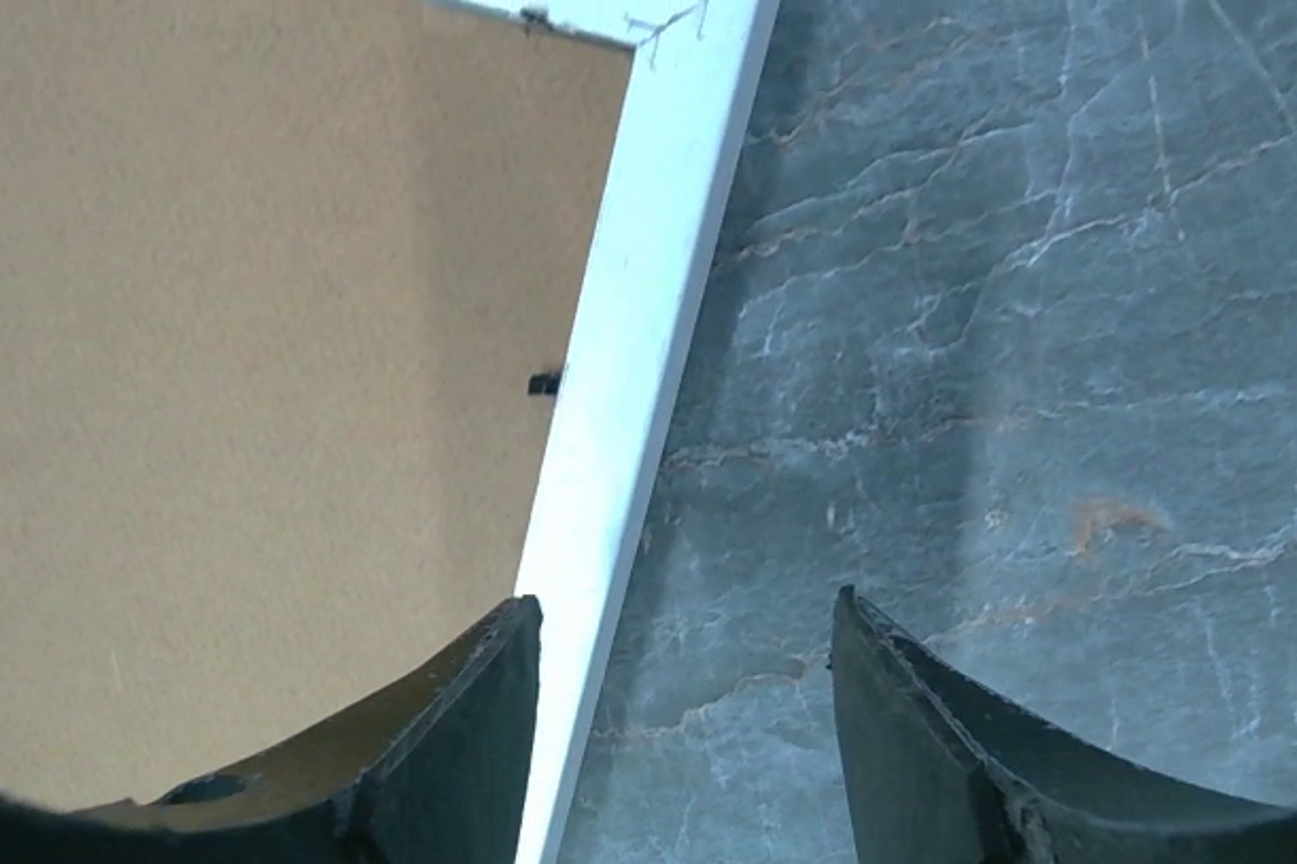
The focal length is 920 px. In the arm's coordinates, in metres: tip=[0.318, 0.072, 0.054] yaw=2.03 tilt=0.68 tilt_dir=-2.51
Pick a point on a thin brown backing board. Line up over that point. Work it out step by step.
Thin brown backing board: pixel (194, 228)
Spot straight below the gripper: (717, 544)
Error right in the picture: about -0.110 m
Error up in the picture: about 0.066 m
Picture right, in the arm's axes = (cos(yaw), sin(yaw)) = (cos(2.03), sin(2.03)) = (-0.443, 0.896)
Picture up, in the arm's axes = (-sin(yaw), cos(yaw)) = (-0.896, -0.443)
Move = error right * picture right + error up * picture up = -0.110 * (-0.443, 0.896) + 0.066 * (-0.896, -0.443) = (-0.010, -0.128) m
New position = tip + move = (0.318, 0.072) + (-0.010, -0.128) = (0.308, -0.056) m
Length of the move = sqrt((-0.010)^2 + (-0.128)^2) = 0.128 m
Lined up before the move (within 0.02 m)? 0.128 >= 0.02, so no
